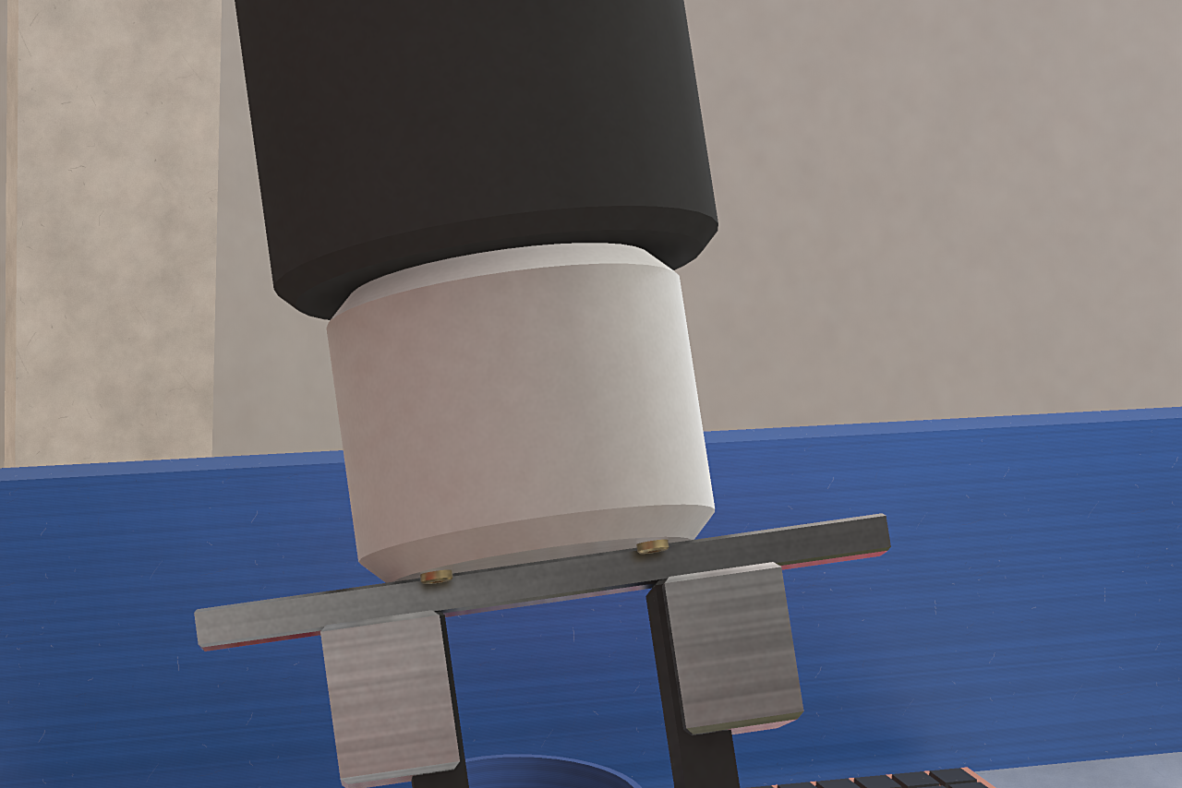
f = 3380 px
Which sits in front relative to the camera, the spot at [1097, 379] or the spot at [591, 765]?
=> spot at [591, 765]
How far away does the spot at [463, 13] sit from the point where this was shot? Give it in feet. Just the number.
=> 1.7
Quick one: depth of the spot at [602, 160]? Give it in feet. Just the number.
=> 1.7
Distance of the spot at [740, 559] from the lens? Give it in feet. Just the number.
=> 1.7
